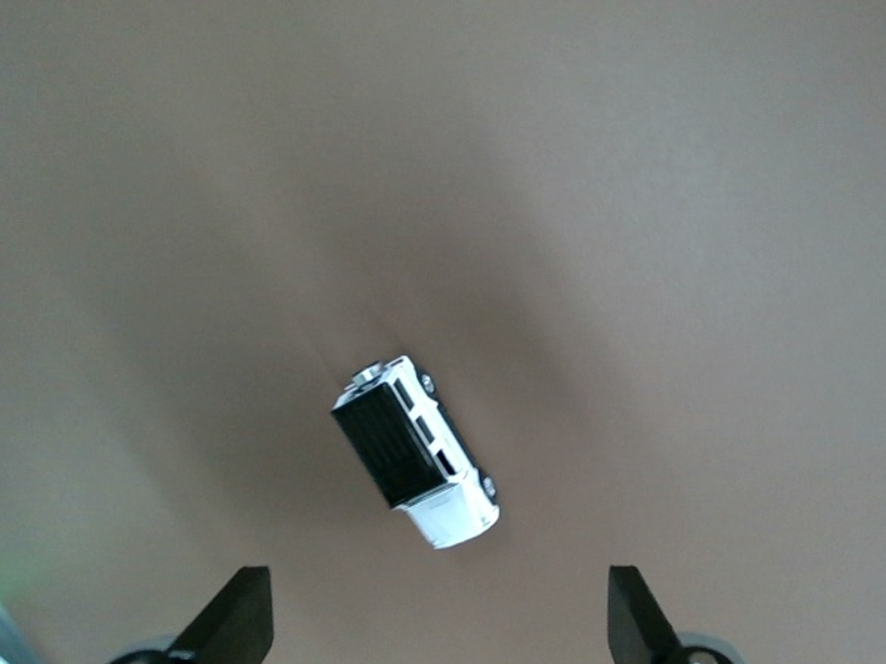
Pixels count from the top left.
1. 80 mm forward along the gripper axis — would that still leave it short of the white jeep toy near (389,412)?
yes
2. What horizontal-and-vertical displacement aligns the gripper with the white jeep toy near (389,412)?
left: 41 mm, up: 17 mm
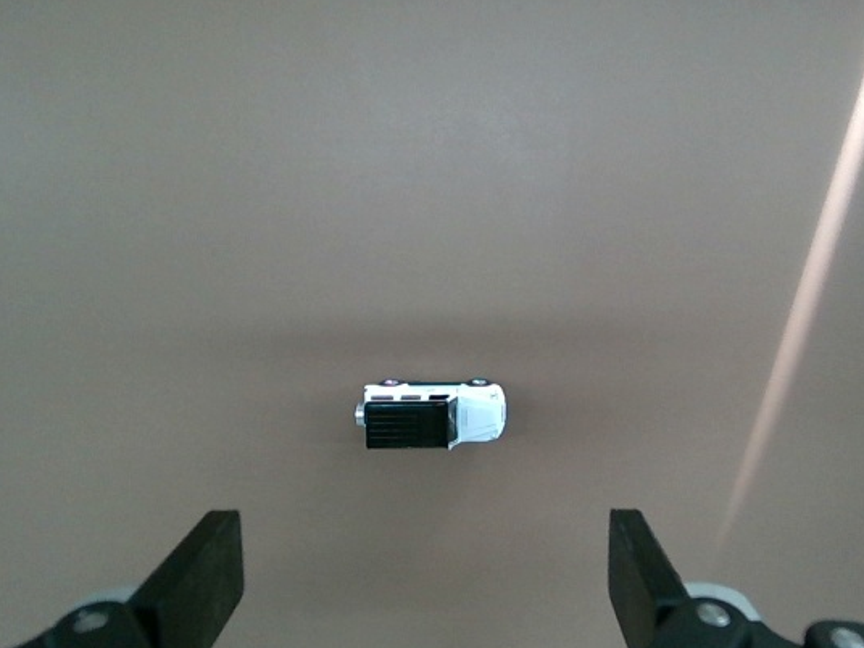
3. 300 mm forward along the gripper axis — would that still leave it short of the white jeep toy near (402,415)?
yes
